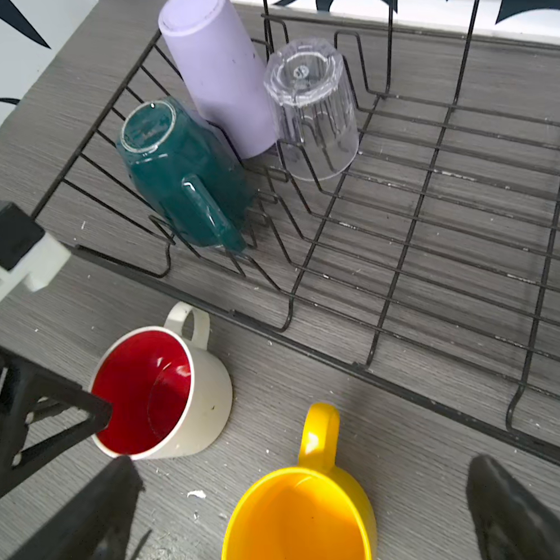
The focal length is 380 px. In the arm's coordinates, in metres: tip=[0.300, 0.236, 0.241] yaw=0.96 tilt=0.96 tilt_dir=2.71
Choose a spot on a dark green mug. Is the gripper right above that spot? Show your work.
Dark green mug: pixel (179, 173)
Spot straight below the gripper: (369, 467)
Offset right in the image ≈ -0.119 m
Offset up in the image ≈ 0.187 m
Image right, in the arm's axes = (cos(yaw), sin(yaw)) = (cos(0.96), sin(0.96)) = (0.574, 0.819)
Image up, in the arm's axes = (-sin(yaw), cos(yaw)) = (-0.819, 0.574)
Move = offset right * image right + offset up * image up = -0.119 * (0.574, 0.819) + 0.187 * (-0.819, 0.574) = (-0.221, 0.010) m
New position = tip + move = (0.300, 0.236) + (-0.221, 0.010) = (0.079, 0.246) m
Distance to move = sqrt((-0.221)^2 + 0.010^2) = 0.221 m
Lined up (within 0.02 m)? 0.221 >= 0.02, so no
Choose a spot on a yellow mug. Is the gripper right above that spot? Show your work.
Yellow mug: pixel (301, 530)
Spot straight below the gripper: (369, 467)
Offset right in the image ≈ -0.051 m
Offset up in the image ≈ -0.038 m
Image right, in the arm's axes = (cos(yaw), sin(yaw)) = (cos(0.96), sin(0.96)) = (0.574, 0.819)
Image up, in the arm's axes = (-sin(yaw), cos(yaw)) = (-0.819, 0.574)
Move = offset right * image right + offset up * image up = -0.051 * (0.574, 0.819) + (-0.038) * (-0.819, 0.574) = (0.002, -0.064) m
New position = tip + move = (0.300, 0.236) + (0.002, -0.064) = (0.302, 0.172) m
Distance to move = sqrt(0.002^2 + (-0.064)^2) = 0.064 m
Lined up (within 0.02 m)? 0.064 >= 0.02, so no
